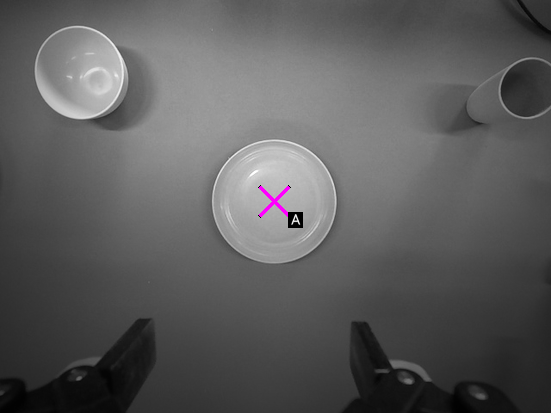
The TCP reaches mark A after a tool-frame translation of nine millimetres to the right, twenty-four millimetres up and three hundred ninety-seven millimetres forward.
